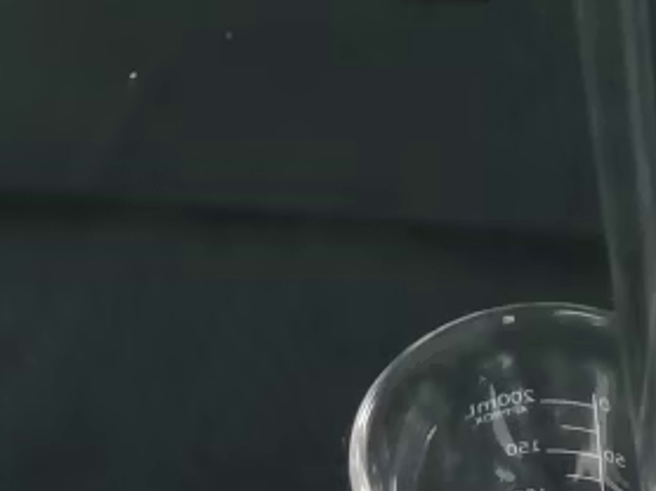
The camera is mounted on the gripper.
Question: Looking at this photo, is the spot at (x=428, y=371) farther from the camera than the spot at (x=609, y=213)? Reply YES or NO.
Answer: NO.

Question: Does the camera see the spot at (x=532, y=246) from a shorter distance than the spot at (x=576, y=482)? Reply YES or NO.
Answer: NO.

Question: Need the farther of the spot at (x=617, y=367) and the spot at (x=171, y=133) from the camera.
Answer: The spot at (x=171, y=133).

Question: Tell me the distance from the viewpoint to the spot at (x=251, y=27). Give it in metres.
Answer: Roughly 0.535 m.

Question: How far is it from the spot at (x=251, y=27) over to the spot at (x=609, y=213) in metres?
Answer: Roughly 0.168 m.

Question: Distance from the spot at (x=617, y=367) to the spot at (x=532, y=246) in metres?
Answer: Roughly 0.150 m.

